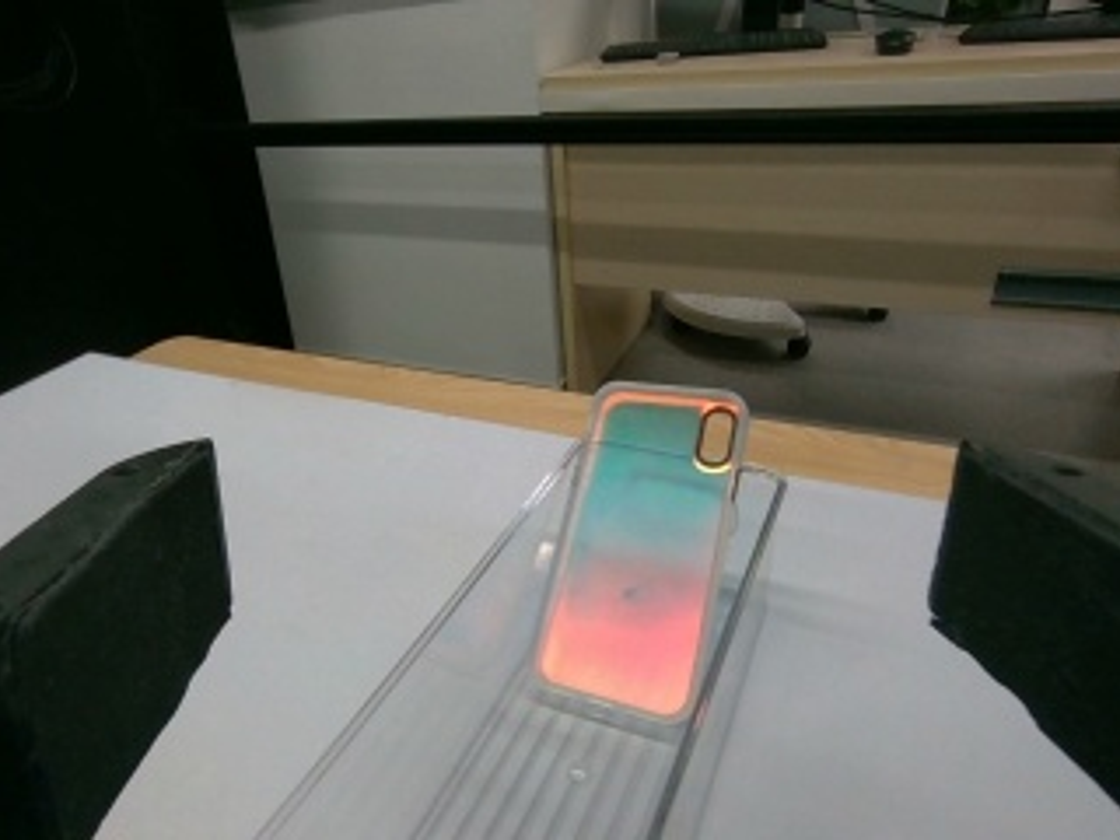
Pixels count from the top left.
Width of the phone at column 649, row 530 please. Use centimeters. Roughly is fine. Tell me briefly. About 7 cm.
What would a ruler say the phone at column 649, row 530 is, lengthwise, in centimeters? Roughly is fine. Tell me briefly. close to 14 cm
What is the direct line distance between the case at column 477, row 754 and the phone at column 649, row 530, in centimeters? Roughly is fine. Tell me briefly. My estimate is 12 cm.
